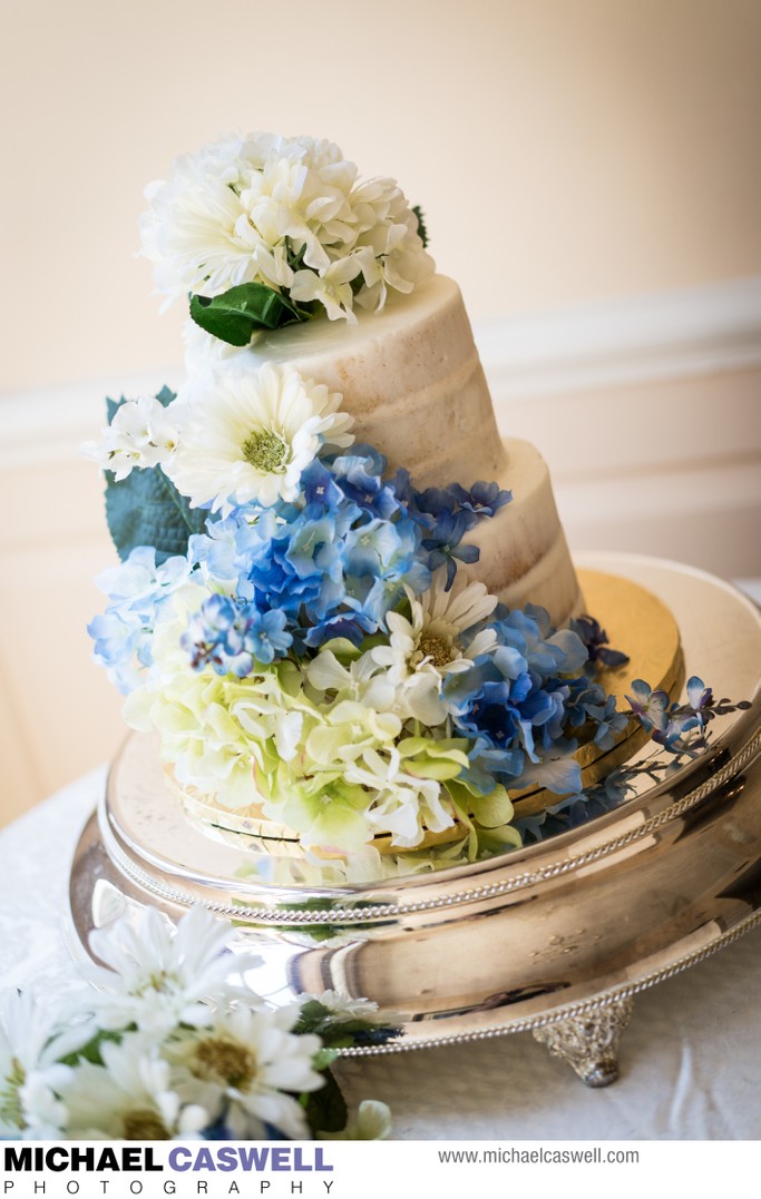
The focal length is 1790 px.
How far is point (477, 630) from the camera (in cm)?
86.1
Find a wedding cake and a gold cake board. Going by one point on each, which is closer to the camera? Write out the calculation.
Wedding cake: pixel (337, 530), depth ≈ 82.4 cm
Gold cake board: pixel (625, 635), depth ≈ 100.4 cm
Compare the depths: 82.4 < 100.4
Answer: wedding cake
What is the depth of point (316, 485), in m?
0.83
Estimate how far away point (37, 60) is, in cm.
124.3
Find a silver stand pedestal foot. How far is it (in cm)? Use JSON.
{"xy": [589, 1041], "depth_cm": 83.8}
